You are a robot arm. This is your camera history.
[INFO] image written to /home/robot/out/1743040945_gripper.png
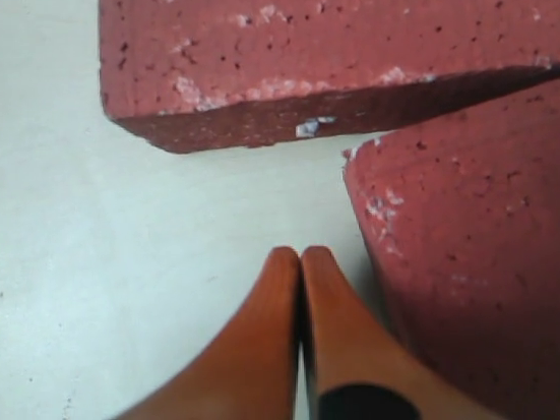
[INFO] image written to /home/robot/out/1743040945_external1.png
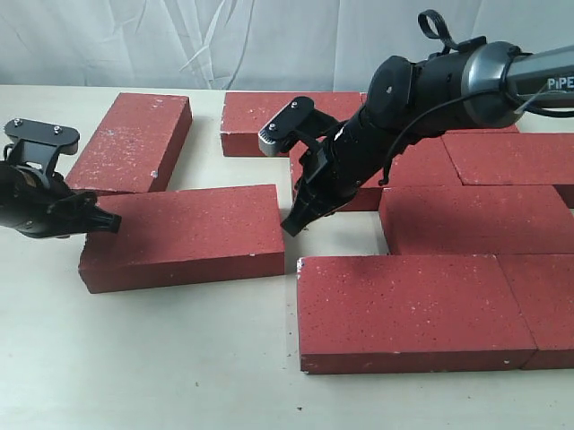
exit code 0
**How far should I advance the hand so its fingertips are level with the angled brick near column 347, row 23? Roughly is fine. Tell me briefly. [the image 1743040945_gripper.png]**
Estimated 3 centimetres.

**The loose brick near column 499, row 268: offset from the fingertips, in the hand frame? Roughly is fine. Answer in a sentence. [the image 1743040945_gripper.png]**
It's 4 centimetres to the right, 1 centimetre up and 1 centimetre back.

